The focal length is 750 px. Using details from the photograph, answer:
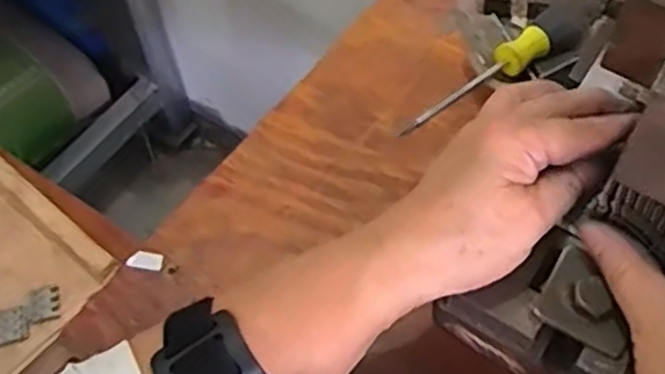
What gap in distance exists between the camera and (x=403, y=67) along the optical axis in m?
0.509

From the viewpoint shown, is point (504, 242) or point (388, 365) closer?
point (504, 242)

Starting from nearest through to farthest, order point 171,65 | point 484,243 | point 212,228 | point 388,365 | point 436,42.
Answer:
point 484,243 → point 388,365 → point 212,228 → point 436,42 → point 171,65

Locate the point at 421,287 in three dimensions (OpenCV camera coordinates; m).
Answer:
(0.036, 0.040, 0.299)

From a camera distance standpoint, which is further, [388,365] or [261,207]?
[261,207]

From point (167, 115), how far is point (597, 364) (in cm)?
112.5

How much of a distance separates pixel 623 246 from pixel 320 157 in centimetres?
22.3

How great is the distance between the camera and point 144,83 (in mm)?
1271

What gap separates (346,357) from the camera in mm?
304

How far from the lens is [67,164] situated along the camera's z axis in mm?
1212

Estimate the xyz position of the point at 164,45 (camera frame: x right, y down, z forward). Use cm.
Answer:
(-27.1, -22.9, 123.3)

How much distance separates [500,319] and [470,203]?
0.056m

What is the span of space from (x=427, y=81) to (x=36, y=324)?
0.947 ft

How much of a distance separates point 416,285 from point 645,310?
0.090m

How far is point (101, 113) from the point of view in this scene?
4.125ft

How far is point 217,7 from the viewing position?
3.673ft

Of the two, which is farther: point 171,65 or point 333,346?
point 171,65

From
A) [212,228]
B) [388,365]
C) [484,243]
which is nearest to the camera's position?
[484,243]

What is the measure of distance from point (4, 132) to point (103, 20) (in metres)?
0.228

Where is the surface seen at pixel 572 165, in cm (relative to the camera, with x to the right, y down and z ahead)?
(10.8, -1.0, 32.8)

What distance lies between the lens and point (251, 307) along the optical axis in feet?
0.999

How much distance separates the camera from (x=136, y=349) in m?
0.314

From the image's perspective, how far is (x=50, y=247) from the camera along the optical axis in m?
0.494
